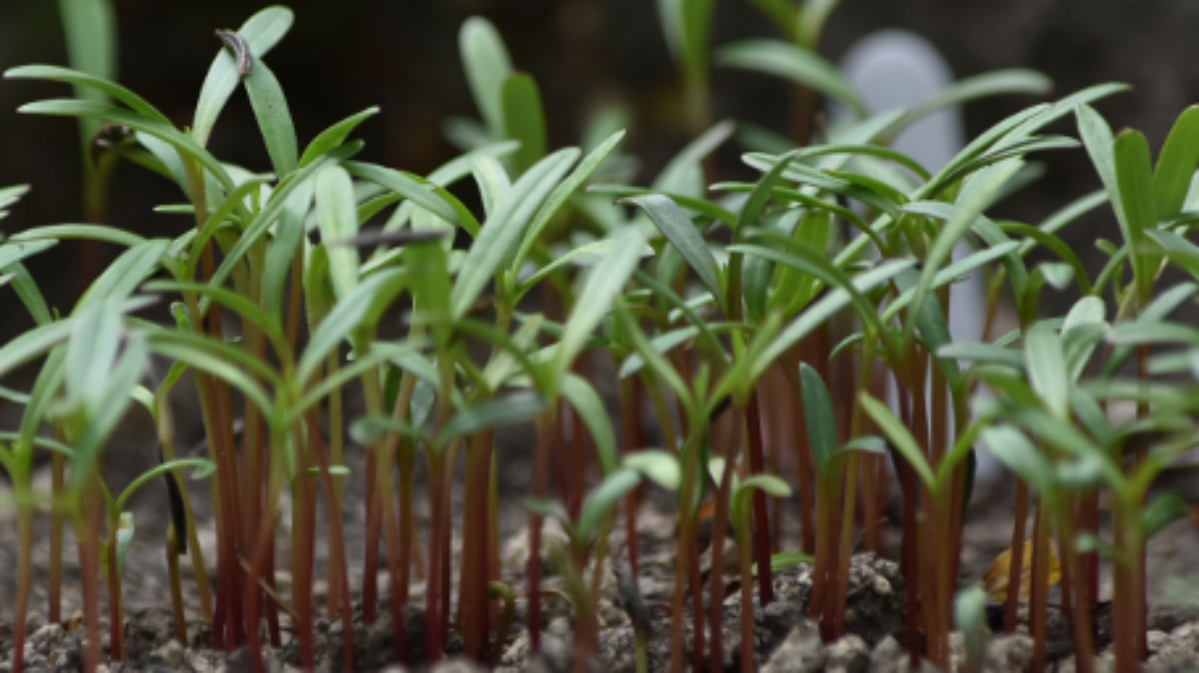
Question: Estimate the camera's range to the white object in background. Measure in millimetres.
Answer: 301

